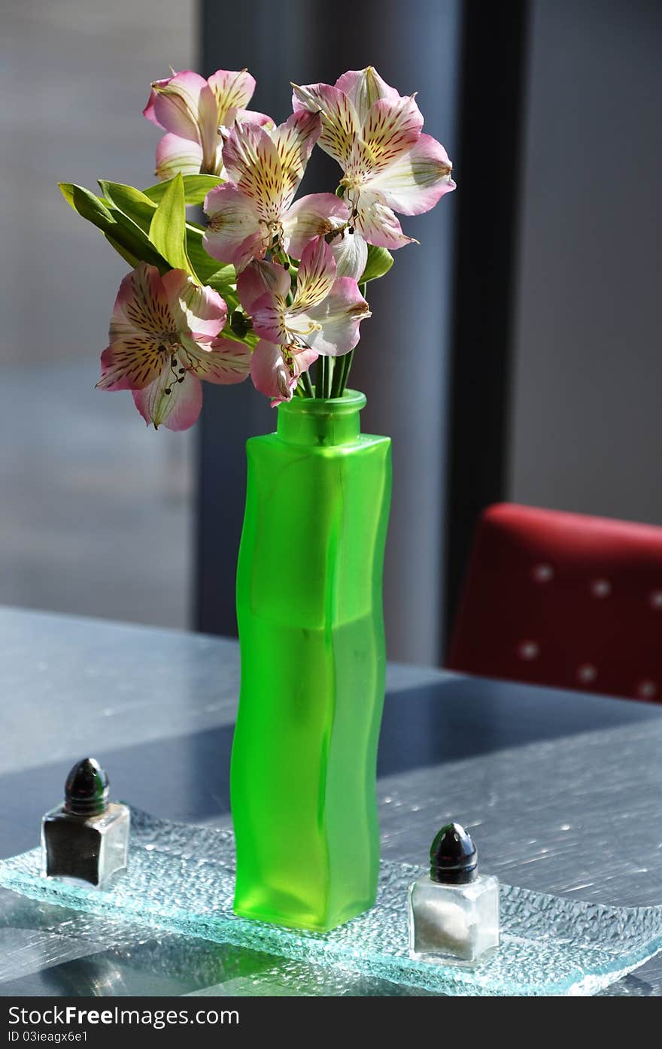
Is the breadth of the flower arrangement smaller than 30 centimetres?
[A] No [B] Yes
B

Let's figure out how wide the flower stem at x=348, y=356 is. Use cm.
0.4 centimetres

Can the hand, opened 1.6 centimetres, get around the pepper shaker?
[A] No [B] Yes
A

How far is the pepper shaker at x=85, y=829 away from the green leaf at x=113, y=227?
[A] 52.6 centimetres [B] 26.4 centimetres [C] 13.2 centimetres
B

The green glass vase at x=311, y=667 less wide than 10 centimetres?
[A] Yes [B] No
A

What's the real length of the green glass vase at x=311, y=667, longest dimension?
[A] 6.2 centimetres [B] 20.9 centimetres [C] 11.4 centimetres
B

